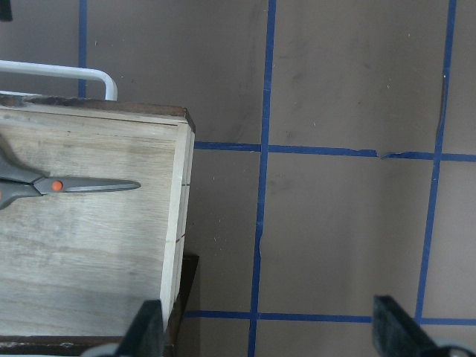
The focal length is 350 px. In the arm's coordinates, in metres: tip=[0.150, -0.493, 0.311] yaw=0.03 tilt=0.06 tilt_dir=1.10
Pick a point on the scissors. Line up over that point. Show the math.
Scissors: at (20, 182)
Spot straight below the gripper: (244, 209)
Offset right in the image: about -0.229 m
Offset up in the image: about 0.049 m
Image right, in the arm's axes = (cos(yaw), sin(yaw)) = (cos(0.03), sin(0.03)) = (1.000, 0.030)
Image up, in the arm's axes = (-sin(yaw), cos(yaw)) = (-0.030, 1.000)
Move = offset right * image right + offset up * image up = -0.229 * (1.000, 0.030) + 0.049 * (-0.030, 1.000) = (-0.230, 0.042) m
New position = tip + move = (0.150, -0.493) + (-0.230, 0.042) = (-0.080, -0.451) m
Length of the move = sqrt((-0.230)^2 + 0.042^2) = 0.234 m
Lined up already (within 0.02 m)? 0.234 >= 0.02, so no
